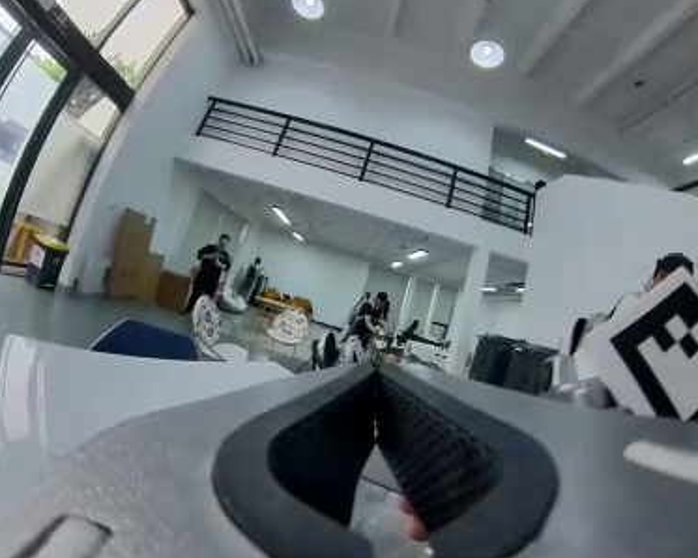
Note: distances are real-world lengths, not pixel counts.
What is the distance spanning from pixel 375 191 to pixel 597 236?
3282 millimetres

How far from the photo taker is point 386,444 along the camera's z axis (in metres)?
0.107

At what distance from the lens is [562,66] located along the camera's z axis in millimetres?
3265

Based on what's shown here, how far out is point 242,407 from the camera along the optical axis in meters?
0.078

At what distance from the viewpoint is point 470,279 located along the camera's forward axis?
4231mm

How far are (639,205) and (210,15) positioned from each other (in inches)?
267.17

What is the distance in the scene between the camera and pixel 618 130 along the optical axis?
3.899 m

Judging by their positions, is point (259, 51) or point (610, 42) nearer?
point (610, 42)

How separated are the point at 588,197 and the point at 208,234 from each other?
6765mm

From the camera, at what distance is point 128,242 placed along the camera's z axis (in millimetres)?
3555

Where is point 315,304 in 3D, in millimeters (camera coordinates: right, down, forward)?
(-711, 539, 6032)

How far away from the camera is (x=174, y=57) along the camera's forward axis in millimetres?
2973

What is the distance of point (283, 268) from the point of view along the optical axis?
6.055 metres

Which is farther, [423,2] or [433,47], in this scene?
[433,47]

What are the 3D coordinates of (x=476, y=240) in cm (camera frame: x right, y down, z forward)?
(202.4, -57.4, 419.3)

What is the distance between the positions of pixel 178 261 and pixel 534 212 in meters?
6.451

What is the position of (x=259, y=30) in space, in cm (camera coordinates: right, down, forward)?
(-184.5, -456.7, 402.0)

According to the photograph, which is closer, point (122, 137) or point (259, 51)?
point (122, 137)

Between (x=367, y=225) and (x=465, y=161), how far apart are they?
1.989 m

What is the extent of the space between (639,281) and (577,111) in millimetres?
4061

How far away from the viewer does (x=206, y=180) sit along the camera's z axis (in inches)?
185.75
